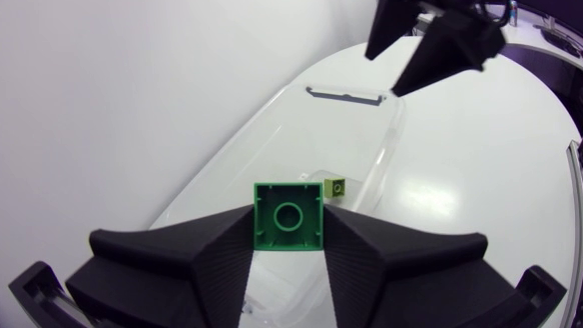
Query: Depth reading at the green duplo brick at (289, 216)? (Unit: centimetres) Round it. Say it as you would aloud.
Result: ten centimetres
Query: Would you say the surface at (187, 26) is behind the surface at (105, 52), depth-wise, from the camera's view?
Result: yep
Query: Please verify whether the lens is less than 80 centimetres from the surface at (422, 169).
Result: yep
Query: does the surface at (274, 325) sit further than 30 centimetres away from the lens
Result: nope
